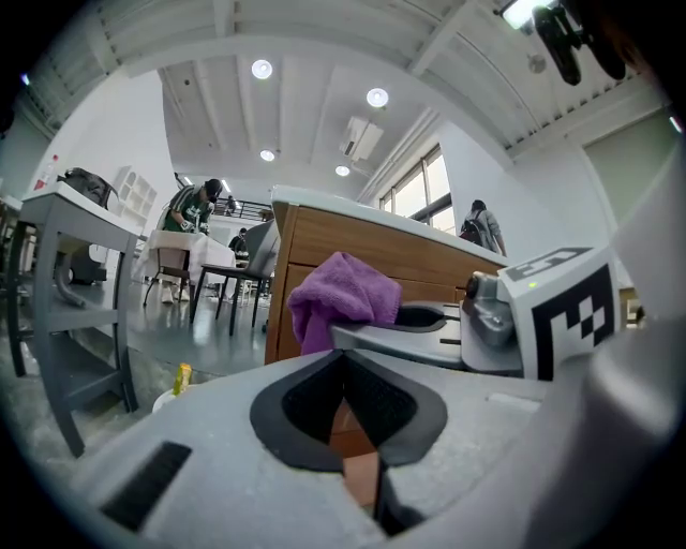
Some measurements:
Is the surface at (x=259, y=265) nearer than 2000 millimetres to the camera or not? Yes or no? Yes
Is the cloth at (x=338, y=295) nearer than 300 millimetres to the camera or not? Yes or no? Yes
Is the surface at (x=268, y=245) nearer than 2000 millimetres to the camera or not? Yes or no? Yes
